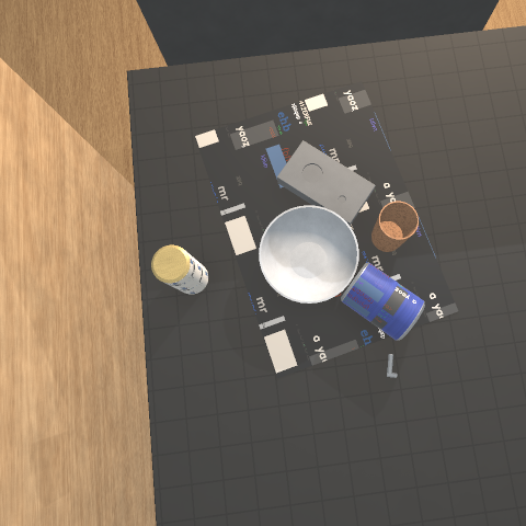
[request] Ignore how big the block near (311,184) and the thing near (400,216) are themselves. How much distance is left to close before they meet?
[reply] 3cm
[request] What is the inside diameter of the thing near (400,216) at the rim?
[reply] 5cm
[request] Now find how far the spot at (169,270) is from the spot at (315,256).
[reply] 24cm
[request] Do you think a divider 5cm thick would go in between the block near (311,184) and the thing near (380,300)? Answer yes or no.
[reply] yes
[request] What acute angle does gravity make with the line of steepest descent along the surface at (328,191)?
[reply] 90°
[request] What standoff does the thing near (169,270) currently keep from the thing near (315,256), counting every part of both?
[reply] 9cm
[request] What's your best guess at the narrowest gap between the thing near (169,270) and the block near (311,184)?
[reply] 19cm
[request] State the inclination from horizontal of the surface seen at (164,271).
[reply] 1°
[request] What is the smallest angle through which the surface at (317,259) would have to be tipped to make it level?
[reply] 0°
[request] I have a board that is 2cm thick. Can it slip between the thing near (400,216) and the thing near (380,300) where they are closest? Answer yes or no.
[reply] yes
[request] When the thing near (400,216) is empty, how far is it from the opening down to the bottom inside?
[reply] 9cm
